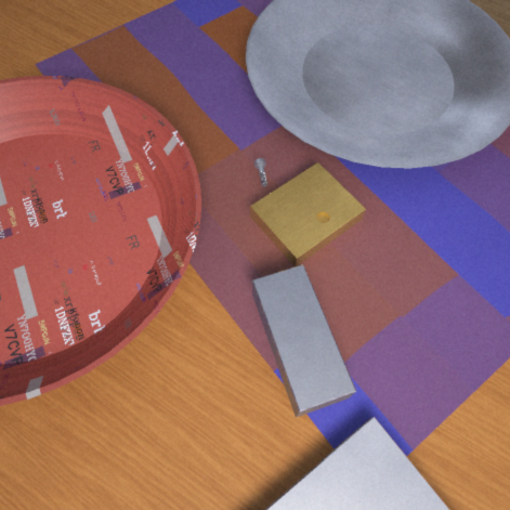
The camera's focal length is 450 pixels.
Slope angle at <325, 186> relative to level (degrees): 0
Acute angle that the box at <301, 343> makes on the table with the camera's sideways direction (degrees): 72
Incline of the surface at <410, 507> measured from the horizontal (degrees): 0
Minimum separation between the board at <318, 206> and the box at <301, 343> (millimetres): 11
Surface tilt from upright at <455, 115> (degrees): 72
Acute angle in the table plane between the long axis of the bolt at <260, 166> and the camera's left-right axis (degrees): 81
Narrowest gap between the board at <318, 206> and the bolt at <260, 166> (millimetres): 13
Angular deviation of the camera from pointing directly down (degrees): 27
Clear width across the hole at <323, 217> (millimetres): 10
